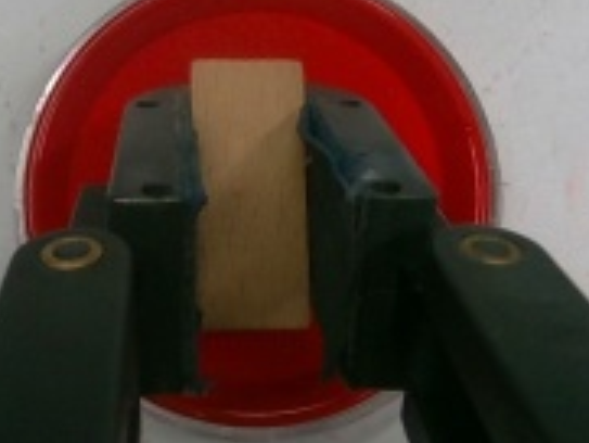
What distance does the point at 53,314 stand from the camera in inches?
2.59

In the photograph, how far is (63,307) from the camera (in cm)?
6.7

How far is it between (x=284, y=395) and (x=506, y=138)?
0.062 meters

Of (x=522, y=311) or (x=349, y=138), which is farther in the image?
(x=349, y=138)

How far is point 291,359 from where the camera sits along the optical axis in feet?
0.372

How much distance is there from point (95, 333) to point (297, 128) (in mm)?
48

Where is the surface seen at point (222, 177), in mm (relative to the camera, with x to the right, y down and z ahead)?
(-11, -6, 100)

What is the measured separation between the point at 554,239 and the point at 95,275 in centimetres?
9.0

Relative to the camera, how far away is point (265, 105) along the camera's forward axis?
10.2 centimetres

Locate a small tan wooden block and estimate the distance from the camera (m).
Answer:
(255, 193), 0.101 m

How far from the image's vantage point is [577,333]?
0.069 metres

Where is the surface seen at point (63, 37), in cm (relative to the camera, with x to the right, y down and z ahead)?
(-4.5, -3.6, 13.3)

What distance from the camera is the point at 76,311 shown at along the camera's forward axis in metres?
0.066

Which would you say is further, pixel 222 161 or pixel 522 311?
pixel 222 161

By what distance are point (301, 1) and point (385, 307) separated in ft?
0.197

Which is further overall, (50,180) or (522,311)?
(50,180)

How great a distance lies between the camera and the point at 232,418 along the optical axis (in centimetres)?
11.2

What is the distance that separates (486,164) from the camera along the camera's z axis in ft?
0.387
